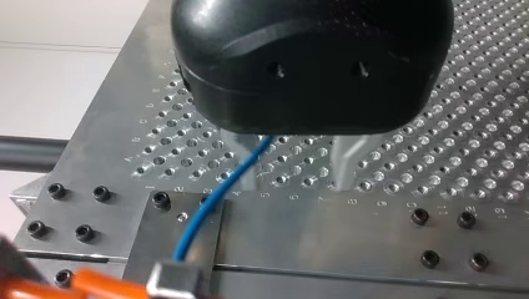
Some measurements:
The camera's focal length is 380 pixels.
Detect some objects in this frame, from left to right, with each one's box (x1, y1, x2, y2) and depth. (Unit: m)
black metal tube: [0, 136, 67, 173]; 0.320 m
grey metal plate: [16, 0, 529, 288]; 0.266 m
black hex bolt: [26, 221, 47, 238]; 0.238 m
grey metal plate: [29, 258, 125, 284]; 0.223 m
black hex bolt: [47, 183, 66, 199]; 0.255 m
black hex bolt: [54, 269, 74, 288]; 0.219 m
black hex bolt: [75, 224, 95, 243]; 0.239 m
black hex bolt: [92, 186, 111, 202]; 0.258 m
grey metal plate: [124, 192, 223, 285]; 0.236 m
black hex bolt: [152, 192, 171, 209]; 0.249 m
black hex bolt: [410, 208, 429, 225]; 0.253 m
black hex bolt: [420, 250, 440, 269]; 0.233 m
black hex bolt: [457, 212, 477, 229]; 0.252 m
black hex bolt: [469, 253, 489, 272]; 0.233 m

